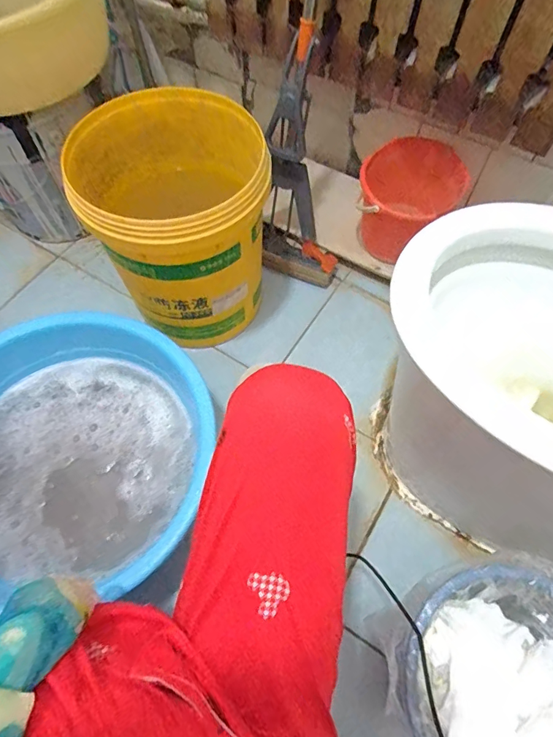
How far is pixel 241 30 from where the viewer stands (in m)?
0.884

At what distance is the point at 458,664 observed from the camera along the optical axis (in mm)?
517

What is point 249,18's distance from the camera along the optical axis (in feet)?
2.810

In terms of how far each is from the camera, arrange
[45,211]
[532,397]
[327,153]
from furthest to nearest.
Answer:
[327,153] > [45,211] > [532,397]

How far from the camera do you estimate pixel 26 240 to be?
3.439 ft

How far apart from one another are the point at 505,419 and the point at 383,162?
578 mm

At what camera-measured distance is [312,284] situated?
962mm

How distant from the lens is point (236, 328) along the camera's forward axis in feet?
3.000

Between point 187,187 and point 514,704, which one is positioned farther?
point 187,187

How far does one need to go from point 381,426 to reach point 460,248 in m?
0.386

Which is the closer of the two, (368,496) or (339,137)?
(368,496)

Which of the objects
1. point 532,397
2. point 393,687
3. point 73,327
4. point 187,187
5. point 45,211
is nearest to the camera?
point 393,687

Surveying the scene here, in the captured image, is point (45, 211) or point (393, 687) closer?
point (393, 687)

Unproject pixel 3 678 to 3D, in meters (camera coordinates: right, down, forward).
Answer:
(-0.168, 0.191, 0.269)

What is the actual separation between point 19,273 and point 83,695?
3.508ft

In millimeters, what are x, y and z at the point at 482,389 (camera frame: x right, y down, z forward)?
(244, 24, 518)

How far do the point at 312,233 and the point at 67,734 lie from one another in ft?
2.873

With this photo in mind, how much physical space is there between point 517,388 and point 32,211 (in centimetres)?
98.9

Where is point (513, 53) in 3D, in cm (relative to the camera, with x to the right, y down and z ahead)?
(33.9, -45.2, 62.6)

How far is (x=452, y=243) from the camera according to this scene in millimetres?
537

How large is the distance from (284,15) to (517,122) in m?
0.440

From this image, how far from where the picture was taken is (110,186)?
0.748m

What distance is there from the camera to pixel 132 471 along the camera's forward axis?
69.1 cm
